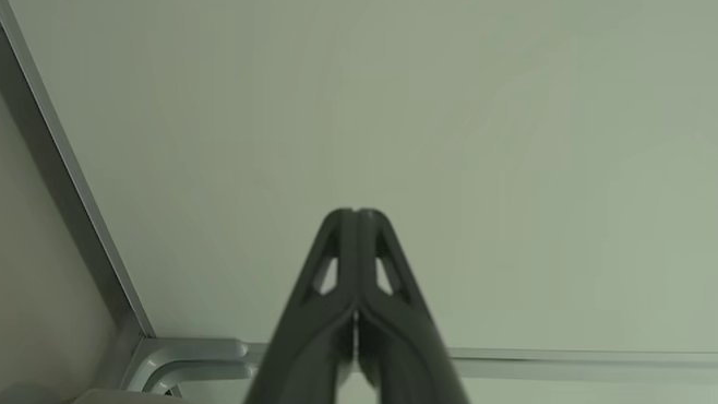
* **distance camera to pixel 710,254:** 68.0 cm
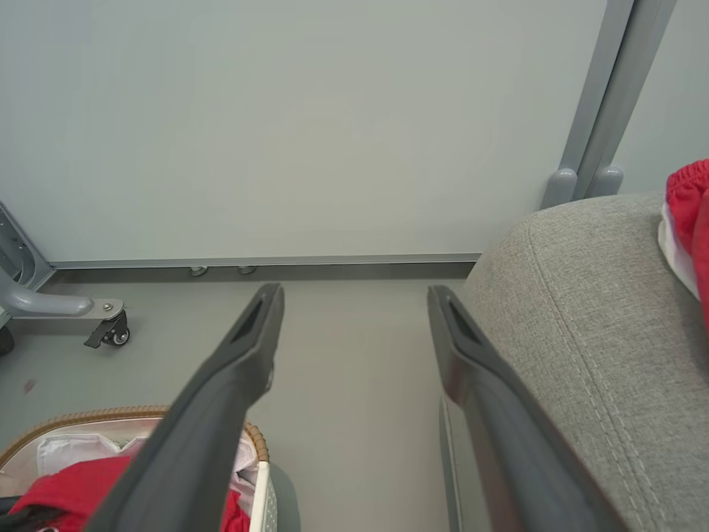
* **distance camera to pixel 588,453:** 17.1 cm
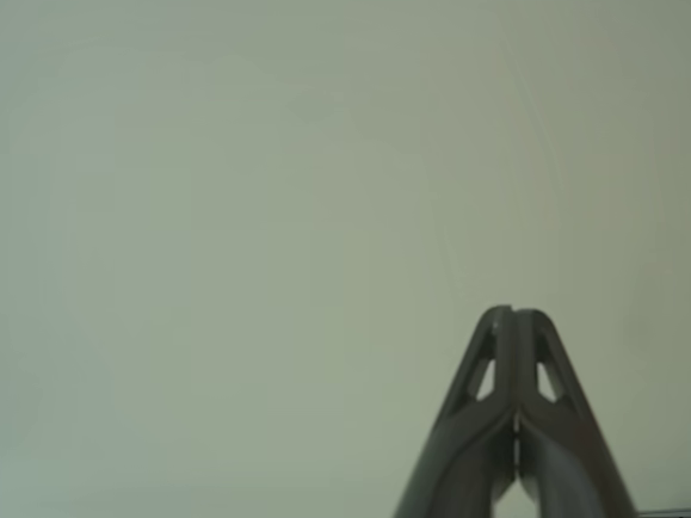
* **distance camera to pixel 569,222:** 62.6 cm
